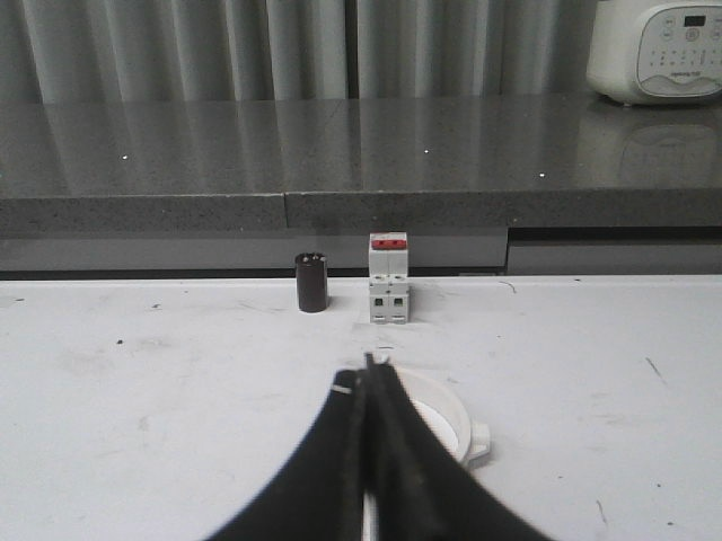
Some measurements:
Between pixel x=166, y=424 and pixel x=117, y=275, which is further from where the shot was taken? pixel x=117, y=275
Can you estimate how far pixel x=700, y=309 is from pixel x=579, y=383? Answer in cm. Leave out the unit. 17.7
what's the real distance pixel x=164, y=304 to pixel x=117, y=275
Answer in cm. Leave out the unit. 9.9
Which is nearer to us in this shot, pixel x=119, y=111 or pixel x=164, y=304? pixel x=164, y=304
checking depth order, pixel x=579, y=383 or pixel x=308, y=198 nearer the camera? pixel x=579, y=383
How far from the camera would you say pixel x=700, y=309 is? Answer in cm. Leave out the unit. 50.9
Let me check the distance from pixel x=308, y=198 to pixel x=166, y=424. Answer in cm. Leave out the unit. 25.4
